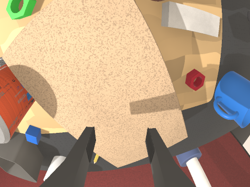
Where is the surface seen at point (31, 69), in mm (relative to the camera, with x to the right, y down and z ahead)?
(-80, -20, 86)

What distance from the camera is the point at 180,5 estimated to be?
123 mm

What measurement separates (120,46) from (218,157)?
71.6 cm

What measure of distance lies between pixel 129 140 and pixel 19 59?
0.482 ft

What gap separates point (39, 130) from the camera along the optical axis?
218mm

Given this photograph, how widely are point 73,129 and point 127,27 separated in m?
0.11

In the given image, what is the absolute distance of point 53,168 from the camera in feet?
0.78

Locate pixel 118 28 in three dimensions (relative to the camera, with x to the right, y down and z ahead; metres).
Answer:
(-0.004, -0.047, 0.082)

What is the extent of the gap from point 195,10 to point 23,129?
1.333 ft

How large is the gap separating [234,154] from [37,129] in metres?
0.84

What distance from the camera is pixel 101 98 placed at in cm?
11.0

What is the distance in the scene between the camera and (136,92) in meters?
0.11

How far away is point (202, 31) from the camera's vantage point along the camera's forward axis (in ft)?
0.47

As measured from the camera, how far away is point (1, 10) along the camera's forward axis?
9.5 centimetres

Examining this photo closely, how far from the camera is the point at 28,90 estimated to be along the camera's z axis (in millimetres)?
95

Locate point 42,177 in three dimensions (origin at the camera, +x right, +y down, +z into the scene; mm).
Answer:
(-439, 468, 470)

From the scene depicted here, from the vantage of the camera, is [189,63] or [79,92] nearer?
[79,92]

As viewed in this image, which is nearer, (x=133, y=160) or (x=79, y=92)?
(x=79, y=92)

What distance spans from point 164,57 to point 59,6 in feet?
0.52

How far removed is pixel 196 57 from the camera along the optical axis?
0.617ft
